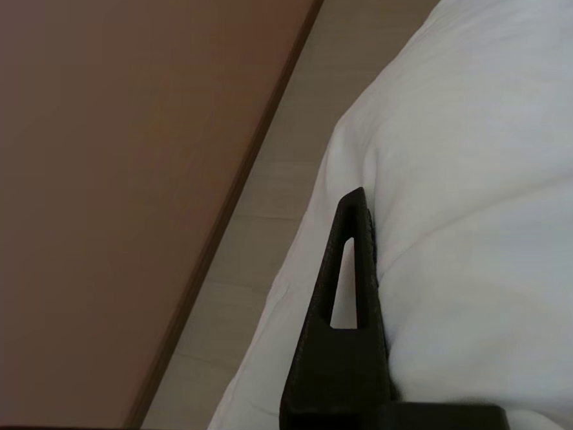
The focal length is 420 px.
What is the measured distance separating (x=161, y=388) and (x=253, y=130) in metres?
0.726

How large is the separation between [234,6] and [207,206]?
21.68 inches

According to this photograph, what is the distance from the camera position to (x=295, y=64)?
1439mm

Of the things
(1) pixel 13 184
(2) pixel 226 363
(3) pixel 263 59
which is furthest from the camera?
(3) pixel 263 59

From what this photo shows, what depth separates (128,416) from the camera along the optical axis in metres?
0.943

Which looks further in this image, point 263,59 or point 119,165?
point 263,59

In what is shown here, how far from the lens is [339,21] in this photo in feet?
4.924

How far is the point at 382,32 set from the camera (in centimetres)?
137.7

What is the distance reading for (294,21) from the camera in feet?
4.664

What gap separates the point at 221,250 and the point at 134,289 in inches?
10.23

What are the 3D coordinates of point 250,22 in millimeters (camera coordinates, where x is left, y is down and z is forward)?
(99, -554, 1232)

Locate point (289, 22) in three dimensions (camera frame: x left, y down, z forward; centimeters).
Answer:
(-1.4, -63.4, 140.0)

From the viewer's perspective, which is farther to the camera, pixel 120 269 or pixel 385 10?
pixel 385 10

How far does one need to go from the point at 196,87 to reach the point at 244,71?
20.9 centimetres

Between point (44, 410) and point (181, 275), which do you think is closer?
point (44, 410)

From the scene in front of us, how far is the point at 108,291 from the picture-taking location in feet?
2.935

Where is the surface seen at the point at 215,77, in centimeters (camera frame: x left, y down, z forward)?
(17.9, -35.5, 112.1)

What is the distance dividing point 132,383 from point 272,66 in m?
0.961

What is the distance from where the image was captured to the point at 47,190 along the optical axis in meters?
0.783

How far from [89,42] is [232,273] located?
23.03 inches

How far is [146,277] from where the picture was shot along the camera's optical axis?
0.973 m

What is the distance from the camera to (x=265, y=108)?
1309 mm

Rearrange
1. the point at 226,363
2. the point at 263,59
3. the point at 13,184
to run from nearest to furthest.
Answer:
the point at 13,184 → the point at 226,363 → the point at 263,59
